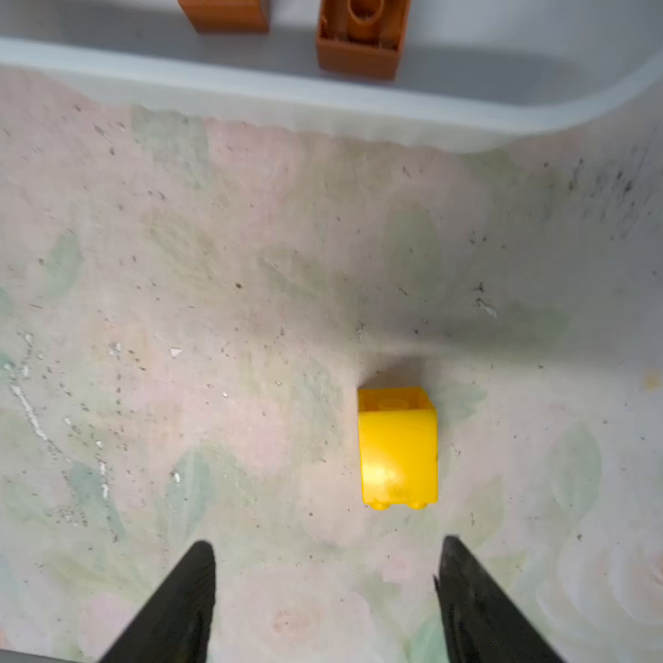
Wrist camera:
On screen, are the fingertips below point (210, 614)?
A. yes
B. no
B.

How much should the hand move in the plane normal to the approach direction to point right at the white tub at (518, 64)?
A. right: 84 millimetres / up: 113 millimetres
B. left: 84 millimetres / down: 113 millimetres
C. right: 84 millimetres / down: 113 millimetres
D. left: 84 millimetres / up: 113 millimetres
A.

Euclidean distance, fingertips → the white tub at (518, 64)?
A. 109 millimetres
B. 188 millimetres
B.

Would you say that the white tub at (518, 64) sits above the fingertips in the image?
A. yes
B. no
A.

